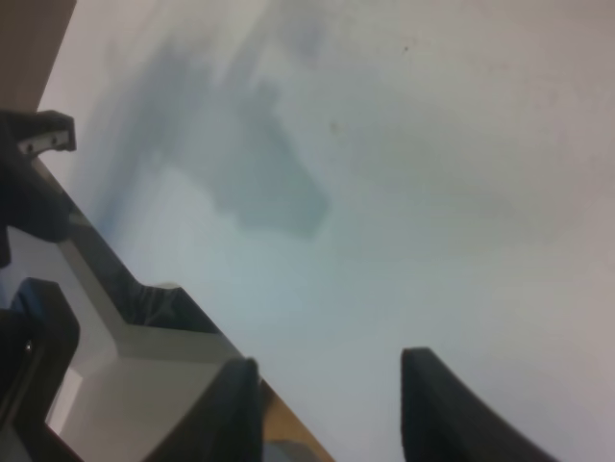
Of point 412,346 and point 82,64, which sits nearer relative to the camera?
point 412,346

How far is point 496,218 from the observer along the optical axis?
24.5 cm

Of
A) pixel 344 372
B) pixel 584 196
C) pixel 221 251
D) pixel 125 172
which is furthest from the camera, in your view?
pixel 125 172

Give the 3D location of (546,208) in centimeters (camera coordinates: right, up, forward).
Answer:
(9.2, 0.9, 23.0)

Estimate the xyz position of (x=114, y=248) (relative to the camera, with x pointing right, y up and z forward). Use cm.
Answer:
(-16.1, -1.4, 48.6)

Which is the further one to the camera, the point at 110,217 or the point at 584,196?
the point at 110,217

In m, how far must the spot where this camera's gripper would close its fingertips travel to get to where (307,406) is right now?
0.191

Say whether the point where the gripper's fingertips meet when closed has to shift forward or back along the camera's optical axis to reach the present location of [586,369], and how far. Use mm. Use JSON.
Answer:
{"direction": "forward", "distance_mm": 88}

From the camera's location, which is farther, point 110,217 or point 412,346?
point 110,217

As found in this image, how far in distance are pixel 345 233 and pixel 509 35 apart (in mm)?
120

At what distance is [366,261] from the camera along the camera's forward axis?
291 mm

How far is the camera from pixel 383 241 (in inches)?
11.27

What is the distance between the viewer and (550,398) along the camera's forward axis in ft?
0.338

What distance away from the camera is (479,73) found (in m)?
0.264

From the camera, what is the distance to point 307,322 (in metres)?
0.313

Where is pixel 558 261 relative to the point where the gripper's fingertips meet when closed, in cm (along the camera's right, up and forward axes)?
(9.2, 1.9, 10.3)

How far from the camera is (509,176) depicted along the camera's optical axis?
9.62 inches

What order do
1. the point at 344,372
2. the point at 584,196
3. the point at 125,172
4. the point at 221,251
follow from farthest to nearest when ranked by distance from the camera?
1. the point at 125,172
2. the point at 221,251
3. the point at 344,372
4. the point at 584,196

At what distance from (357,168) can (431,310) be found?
3.49 inches

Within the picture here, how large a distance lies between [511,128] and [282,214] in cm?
14.4

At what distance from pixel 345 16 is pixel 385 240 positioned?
0.461ft

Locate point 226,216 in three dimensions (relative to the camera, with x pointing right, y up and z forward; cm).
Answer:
(-5.5, 1.1, 38.6)

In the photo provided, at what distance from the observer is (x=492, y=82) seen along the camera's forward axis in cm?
25.9

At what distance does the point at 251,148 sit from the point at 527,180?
193 mm

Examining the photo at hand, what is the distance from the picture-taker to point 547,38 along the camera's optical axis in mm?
243

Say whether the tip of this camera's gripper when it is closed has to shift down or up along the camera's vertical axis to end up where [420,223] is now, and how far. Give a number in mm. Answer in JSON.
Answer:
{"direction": "up", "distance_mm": 34}

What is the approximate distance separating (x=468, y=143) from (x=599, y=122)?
0.181 feet
